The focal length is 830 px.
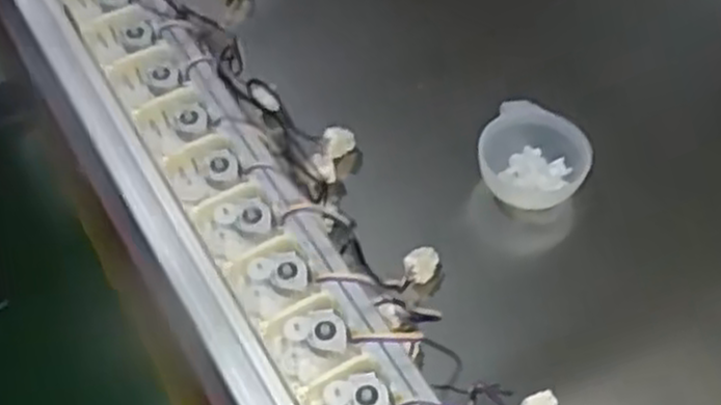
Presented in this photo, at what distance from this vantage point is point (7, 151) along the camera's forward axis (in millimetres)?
1643

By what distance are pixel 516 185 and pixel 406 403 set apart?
0.34 m

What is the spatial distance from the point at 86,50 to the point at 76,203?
103.6cm

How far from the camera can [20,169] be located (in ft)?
5.41

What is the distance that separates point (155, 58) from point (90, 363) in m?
1.05

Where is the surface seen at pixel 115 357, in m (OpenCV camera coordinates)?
(-0.451, 0.291, 1.558)

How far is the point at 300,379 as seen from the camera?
1.602ft

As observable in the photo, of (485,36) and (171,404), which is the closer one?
(171,404)

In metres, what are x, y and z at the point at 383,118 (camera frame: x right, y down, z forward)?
(0.054, -0.181, 1.848)

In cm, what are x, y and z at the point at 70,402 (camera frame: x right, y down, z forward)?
(-52.4, 36.5, 152.2)

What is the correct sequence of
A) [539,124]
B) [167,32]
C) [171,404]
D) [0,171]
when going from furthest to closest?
1. [0,171]
2. [171,404]
3. [539,124]
4. [167,32]

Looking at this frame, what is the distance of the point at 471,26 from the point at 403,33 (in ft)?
0.48

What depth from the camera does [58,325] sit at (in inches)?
61.60

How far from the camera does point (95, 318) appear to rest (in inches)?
62.50

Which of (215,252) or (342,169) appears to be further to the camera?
(342,169)

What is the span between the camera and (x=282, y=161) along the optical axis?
62.5 cm

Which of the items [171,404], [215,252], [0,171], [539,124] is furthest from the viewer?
[0,171]

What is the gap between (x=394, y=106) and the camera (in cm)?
183.5

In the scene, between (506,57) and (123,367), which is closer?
(123,367)

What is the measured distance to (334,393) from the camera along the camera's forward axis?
479 mm

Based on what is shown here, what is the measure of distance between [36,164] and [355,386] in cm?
132.0

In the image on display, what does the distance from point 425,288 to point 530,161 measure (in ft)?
0.54

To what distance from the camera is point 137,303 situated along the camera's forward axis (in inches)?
62.02
